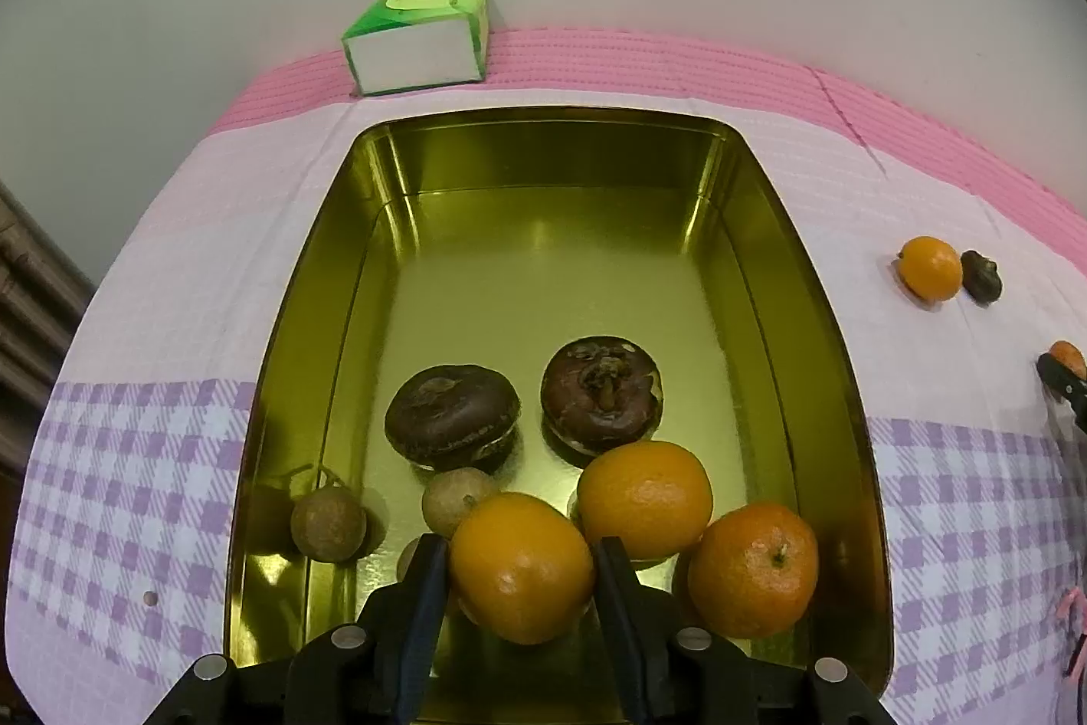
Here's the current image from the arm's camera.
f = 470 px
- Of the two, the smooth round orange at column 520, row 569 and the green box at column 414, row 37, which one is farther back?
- The green box, by depth.
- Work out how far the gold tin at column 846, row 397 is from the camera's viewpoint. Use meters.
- The camera is 0.115 m from the gold tin at column 846, row 397.
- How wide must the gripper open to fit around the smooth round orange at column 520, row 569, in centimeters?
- 3.7 cm, roughly.
